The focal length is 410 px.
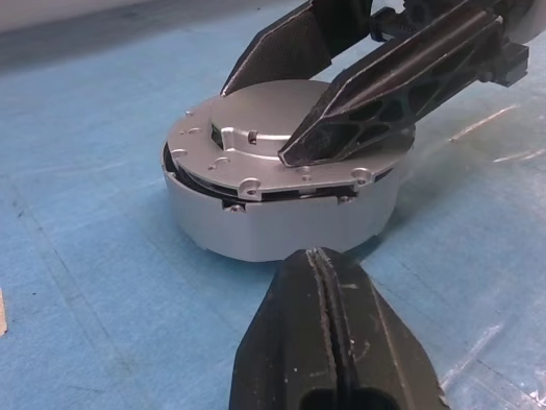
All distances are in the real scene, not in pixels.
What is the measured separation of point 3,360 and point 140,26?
413 mm

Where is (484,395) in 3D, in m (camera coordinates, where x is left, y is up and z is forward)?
(-0.060, -0.055, 0.114)

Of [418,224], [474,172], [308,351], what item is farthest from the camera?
[474,172]

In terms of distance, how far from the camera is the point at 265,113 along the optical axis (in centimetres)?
14.8

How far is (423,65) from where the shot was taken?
12.0 centimetres

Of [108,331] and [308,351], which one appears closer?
[308,351]

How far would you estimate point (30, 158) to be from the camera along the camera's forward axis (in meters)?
0.234

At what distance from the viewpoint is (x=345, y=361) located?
60 mm

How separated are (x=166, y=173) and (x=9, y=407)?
0.086 m

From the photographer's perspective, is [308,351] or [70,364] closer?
[308,351]

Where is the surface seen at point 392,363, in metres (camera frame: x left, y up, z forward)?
(-0.018, -0.024, 0.062)

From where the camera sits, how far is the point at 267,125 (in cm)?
14.0

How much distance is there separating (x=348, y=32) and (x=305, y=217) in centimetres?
9.7

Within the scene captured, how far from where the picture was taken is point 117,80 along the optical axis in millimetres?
329

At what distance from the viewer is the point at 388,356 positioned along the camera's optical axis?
6.3cm

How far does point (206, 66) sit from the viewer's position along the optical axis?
347 mm

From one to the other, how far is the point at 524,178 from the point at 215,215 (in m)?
0.155
